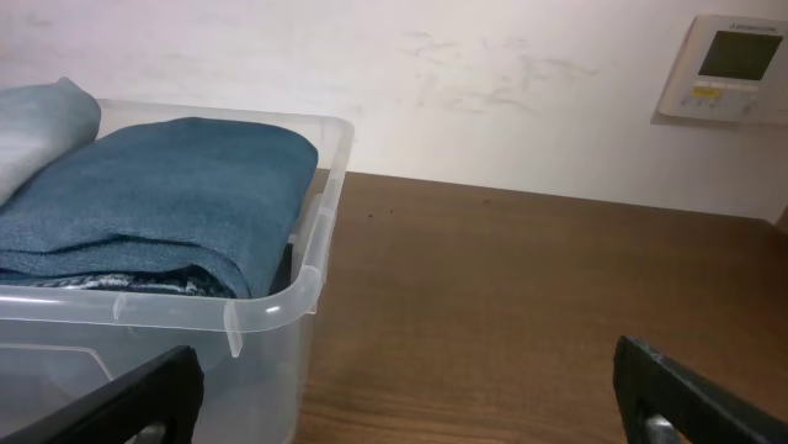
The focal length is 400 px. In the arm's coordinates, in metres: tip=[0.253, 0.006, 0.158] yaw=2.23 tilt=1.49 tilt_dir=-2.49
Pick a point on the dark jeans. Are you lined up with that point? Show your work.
Dark jeans: pixel (174, 185)
Spot straight below the gripper: below the picture
Offset right in the picture: about -0.136 m
Offset up in the picture: about 0.167 m
Picture right, in the arm's axes = (cos(yaw), sin(yaw)) = (cos(2.23), sin(2.23)) = (-0.612, 0.790)
Picture up, in the arm's axes = (-sin(yaw), cos(yaw)) = (-0.790, -0.612)
Move = offset right * picture right + offset up * picture up = -0.136 * (-0.612, 0.790) + 0.167 * (-0.790, -0.612) = (-0.049, -0.210) m
Goal = tip + move = (0.253, 0.006) + (-0.049, -0.210) = (0.204, -0.204) m
Length of the move = sqrt((-0.049)^2 + (-0.210)^2) = 0.216 m
Lined up (within 0.02 m)? 0.216 >= 0.02, so no
